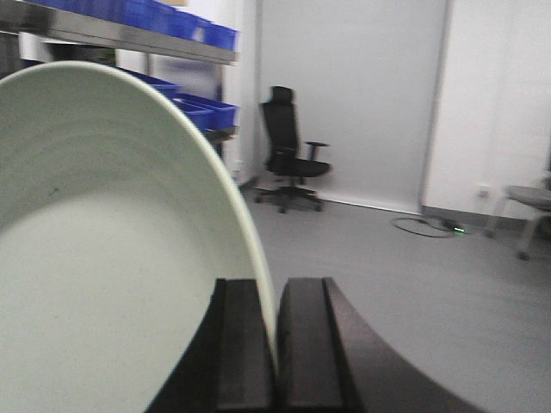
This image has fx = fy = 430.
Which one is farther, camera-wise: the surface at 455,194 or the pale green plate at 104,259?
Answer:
The surface at 455,194.
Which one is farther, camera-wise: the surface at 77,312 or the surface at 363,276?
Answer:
The surface at 363,276.
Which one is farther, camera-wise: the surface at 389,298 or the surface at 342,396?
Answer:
The surface at 389,298.
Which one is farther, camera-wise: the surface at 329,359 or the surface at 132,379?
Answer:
The surface at 132,379.
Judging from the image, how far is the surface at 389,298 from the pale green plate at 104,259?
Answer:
85.1in.
